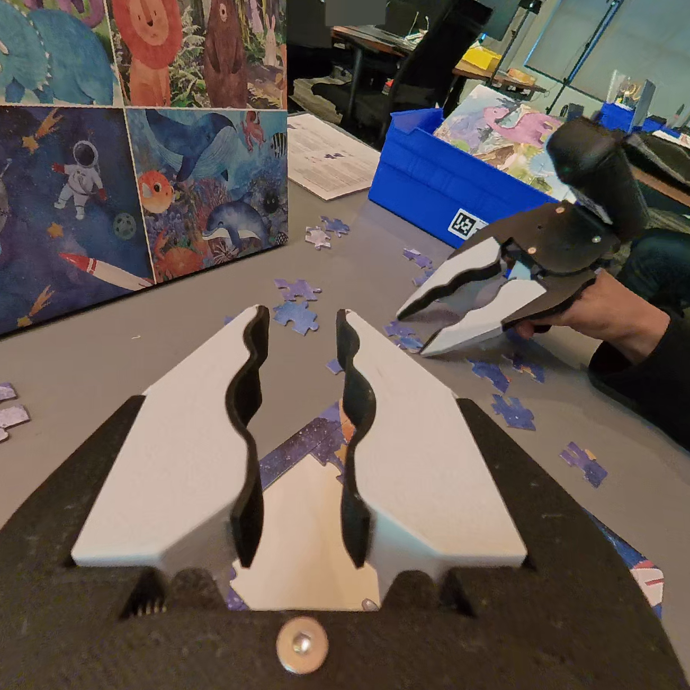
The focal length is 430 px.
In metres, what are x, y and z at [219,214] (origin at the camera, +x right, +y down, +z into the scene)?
(-0.101, -0.101, 0.328)

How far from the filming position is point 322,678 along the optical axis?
0.153ft

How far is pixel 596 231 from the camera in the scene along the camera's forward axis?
0.339 metres

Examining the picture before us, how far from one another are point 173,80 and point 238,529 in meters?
0.295

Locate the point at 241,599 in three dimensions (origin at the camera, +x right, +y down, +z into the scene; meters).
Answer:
(-0.045, 0.109, 0.176)

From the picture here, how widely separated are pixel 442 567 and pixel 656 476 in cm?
38.0

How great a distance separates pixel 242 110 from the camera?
0.320m

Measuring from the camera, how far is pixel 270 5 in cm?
31.3

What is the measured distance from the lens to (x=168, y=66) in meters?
0.261

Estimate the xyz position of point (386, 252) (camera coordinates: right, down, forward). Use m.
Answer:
(0.042, -0.100, 0.478)

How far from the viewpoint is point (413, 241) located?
532 millimetres

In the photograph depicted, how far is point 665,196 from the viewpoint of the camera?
1402 mm

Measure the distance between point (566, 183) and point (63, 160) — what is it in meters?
0.318

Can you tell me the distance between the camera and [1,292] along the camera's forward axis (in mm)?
212

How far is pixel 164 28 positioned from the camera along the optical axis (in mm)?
252
